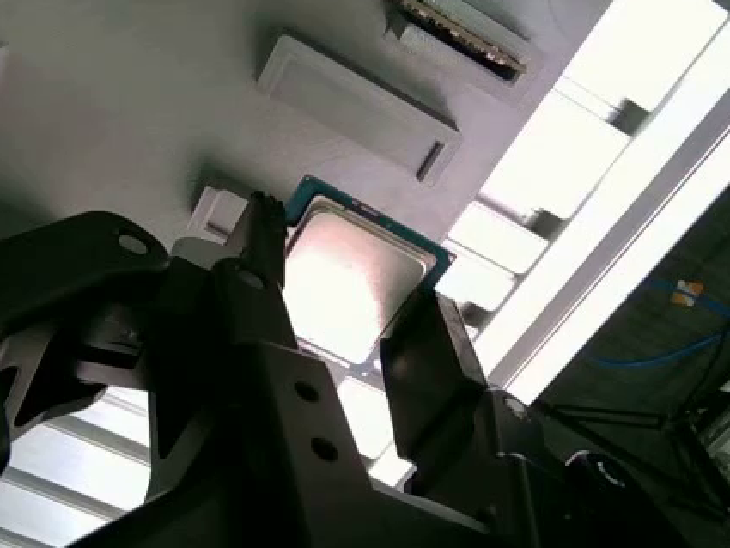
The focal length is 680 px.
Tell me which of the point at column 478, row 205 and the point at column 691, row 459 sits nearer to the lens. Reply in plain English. Of the point at column 478, row 205 and the point at column 691, row 459, the shallower in depth is the point at column 478, row 205.
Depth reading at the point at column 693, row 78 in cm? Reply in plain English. Judging by eye, the point at column 693, row 78 is 21.4 cm from the camera.
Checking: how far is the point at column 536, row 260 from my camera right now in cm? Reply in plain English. The point at column 536, row 260 sits 23.9 cm from the camera.
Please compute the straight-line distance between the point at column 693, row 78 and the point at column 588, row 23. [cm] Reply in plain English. In the real scene, the point at column 693, row 78 and the point at column 588, row 23 are separated by 4.1 cm, point to point.
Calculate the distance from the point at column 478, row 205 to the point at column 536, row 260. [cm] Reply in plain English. From the point at column 478, row 205 to the point at column 536, row 260 it is 3.0 cm.
